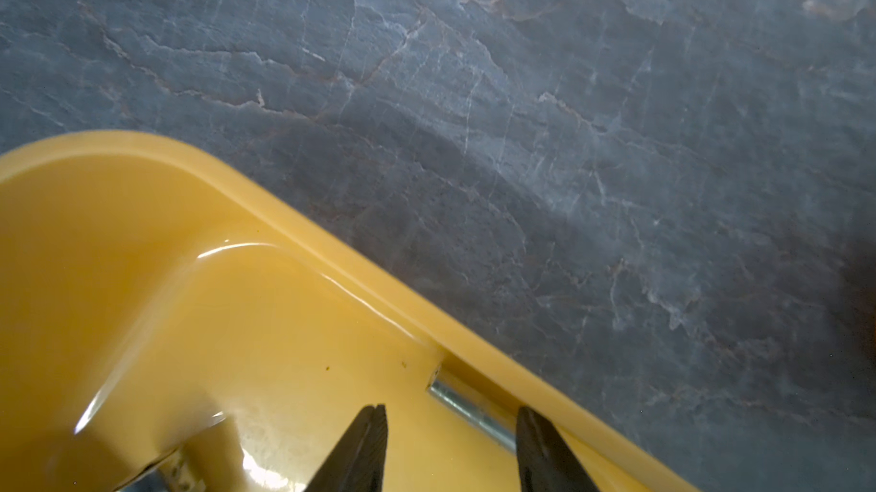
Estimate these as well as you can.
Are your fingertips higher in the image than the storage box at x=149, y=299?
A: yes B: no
B
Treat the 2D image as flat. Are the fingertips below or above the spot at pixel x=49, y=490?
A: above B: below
A
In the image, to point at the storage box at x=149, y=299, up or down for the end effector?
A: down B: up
B
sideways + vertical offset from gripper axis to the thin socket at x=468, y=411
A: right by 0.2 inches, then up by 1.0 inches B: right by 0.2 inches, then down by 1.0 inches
B
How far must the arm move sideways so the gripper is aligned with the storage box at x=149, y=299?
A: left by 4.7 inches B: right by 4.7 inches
A
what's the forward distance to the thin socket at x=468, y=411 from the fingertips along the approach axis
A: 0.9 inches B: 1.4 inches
A
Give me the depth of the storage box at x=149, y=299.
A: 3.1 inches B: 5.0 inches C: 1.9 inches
B
